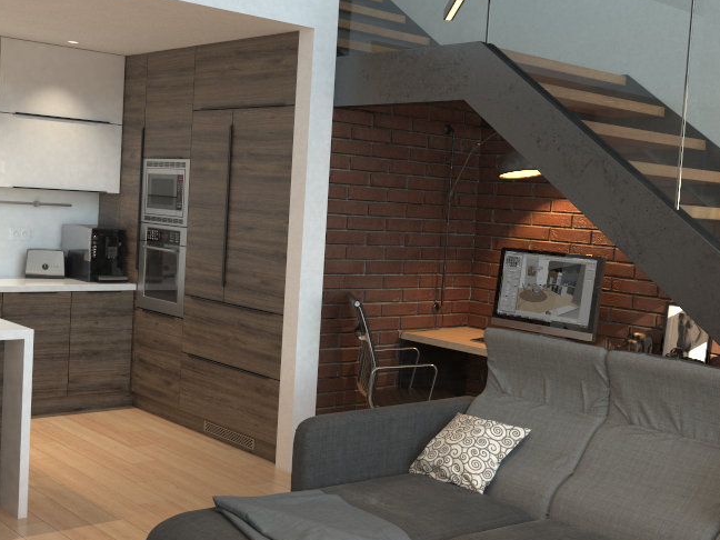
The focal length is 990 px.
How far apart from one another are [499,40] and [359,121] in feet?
3.88

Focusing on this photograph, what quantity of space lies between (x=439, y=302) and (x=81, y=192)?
275cm

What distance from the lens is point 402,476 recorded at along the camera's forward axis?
398 cm

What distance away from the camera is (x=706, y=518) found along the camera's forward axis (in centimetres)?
333

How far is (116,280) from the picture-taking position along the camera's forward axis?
21.9ft

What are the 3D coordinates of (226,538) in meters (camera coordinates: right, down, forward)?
(-0.42, 0.85, 3.12)

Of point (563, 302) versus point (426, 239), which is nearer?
point (563, 302)

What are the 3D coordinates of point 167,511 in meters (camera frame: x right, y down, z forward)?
(-0.90, 1.13, 4.61)

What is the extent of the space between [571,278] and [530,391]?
1.40m

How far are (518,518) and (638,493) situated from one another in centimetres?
44

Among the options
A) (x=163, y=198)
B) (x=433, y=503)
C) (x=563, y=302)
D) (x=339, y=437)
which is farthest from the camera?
(x=163, y=198)

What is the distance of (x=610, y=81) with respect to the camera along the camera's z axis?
407cm

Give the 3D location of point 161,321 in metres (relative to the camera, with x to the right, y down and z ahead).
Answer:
(-1.29, 0.34, 6.42)

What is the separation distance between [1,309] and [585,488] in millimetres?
3946

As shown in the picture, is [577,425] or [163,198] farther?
[163,198]

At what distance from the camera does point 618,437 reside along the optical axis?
3777 mm

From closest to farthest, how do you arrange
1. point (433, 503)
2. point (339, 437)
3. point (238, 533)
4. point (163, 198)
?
point (238, 533) → point (433, 503) → point (339, 437) → point (163, 198)

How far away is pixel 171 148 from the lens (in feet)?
20.8

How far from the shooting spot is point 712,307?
3682 mm

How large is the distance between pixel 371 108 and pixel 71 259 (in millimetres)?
2540

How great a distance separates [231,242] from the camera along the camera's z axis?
5812 mm

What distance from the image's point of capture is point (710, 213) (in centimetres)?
374

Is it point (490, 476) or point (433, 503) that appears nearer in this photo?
point (433, 503)
